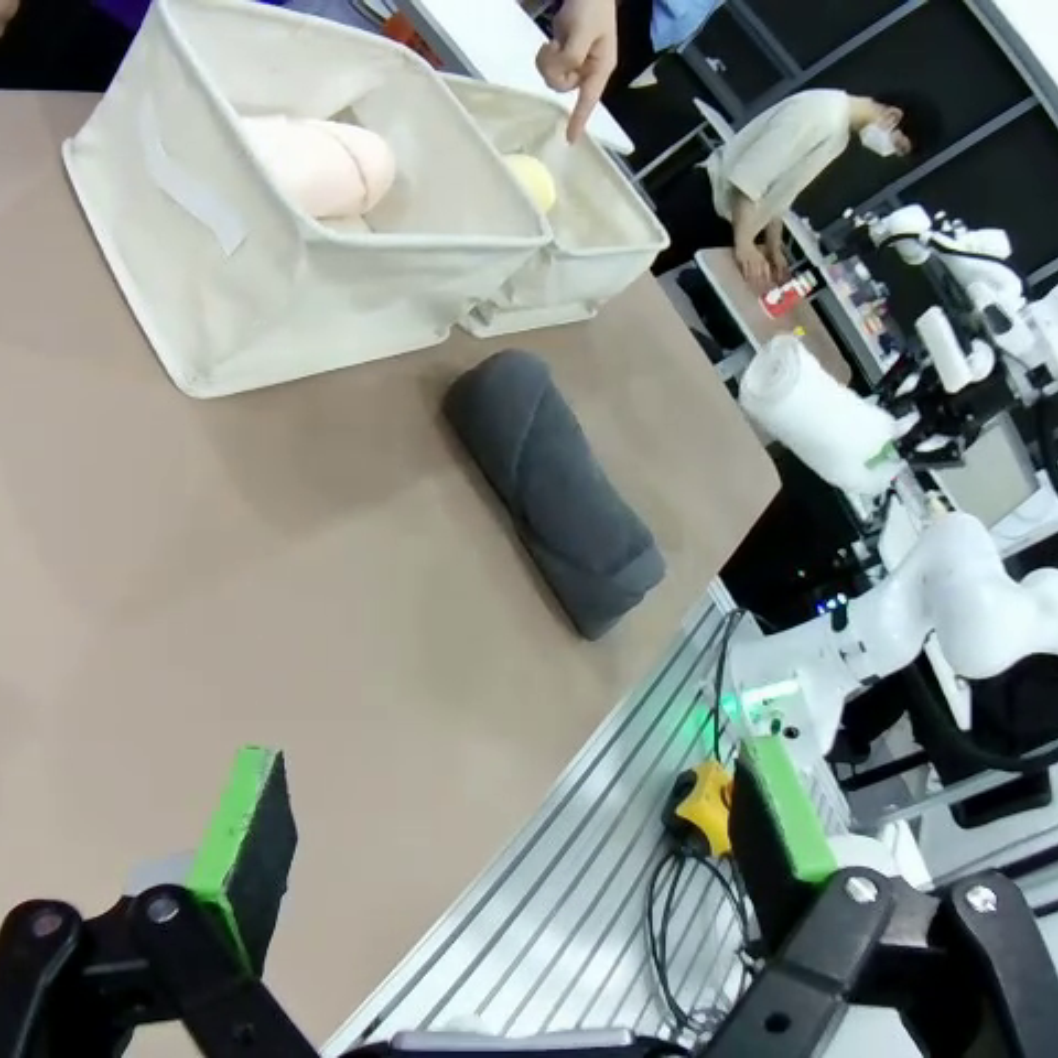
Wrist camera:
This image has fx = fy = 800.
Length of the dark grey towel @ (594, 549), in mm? 208 mm
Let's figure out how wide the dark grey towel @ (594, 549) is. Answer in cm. 7.2 cm
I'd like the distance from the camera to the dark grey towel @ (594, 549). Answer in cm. 56.3 cm
